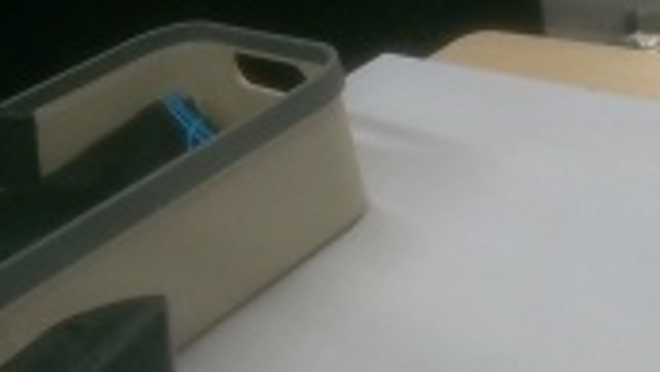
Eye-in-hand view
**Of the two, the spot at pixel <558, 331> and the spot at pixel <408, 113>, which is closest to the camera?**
spot at pixel <558, 331>

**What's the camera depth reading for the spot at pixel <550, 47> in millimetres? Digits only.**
646

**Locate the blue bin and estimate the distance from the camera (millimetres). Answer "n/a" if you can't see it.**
n/a

